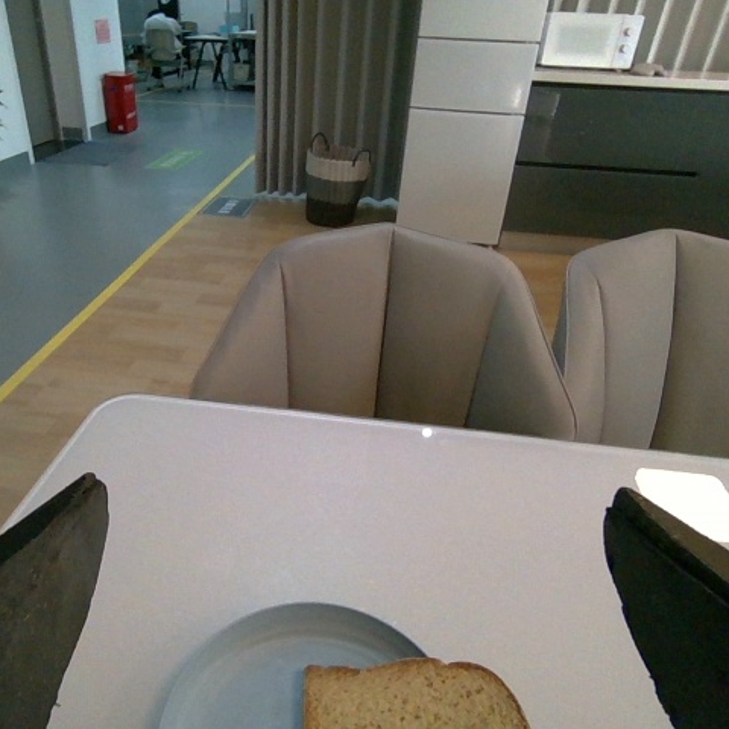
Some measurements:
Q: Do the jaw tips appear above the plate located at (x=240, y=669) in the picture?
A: yes
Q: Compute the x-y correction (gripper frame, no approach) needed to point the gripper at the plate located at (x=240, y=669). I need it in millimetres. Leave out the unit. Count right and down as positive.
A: -51, 338
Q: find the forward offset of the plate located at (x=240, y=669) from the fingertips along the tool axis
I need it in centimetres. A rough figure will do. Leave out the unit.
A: 20
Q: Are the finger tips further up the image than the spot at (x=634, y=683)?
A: yes
